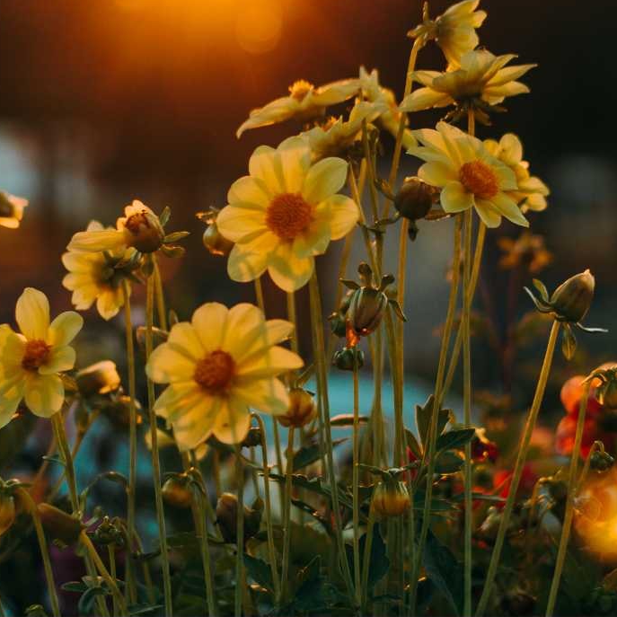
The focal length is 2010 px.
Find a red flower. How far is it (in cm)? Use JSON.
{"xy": [614, 419], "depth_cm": 121.6}
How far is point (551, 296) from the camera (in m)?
0.980
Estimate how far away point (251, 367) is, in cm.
95.2
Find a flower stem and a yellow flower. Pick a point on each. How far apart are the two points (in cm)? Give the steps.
Flower stem: at (130, 442), depth ≈ 103.6 cm
Yellow flower: at (222, 373), depth ≈ 95.3 cm
Difference in the image plane ≈ 7.0 cm
Depth difference = 103.6 − 95.3 = 8.3 cm
Total distance = √(difference in the image plane² + depth difference²) = √(7.0² + 8.3²) = 10.9 cm
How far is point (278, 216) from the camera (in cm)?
96.8
